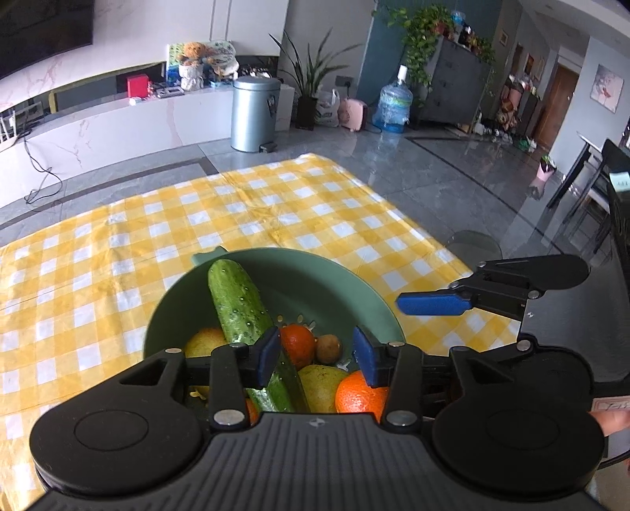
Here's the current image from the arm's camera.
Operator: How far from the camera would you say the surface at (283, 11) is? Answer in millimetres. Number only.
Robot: 1372
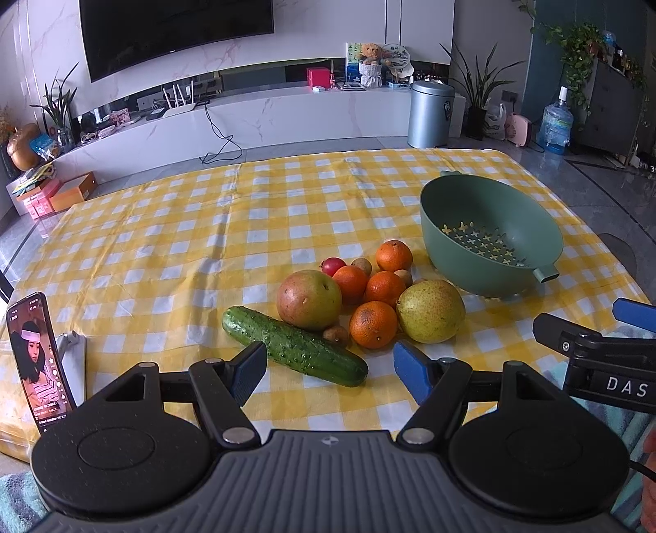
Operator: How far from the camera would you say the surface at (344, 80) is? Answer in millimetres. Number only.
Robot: 1671
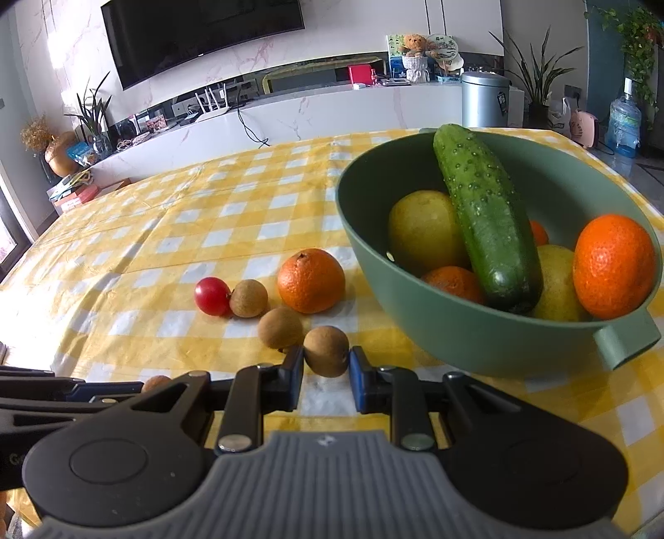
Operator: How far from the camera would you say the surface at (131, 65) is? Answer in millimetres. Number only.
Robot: 1303
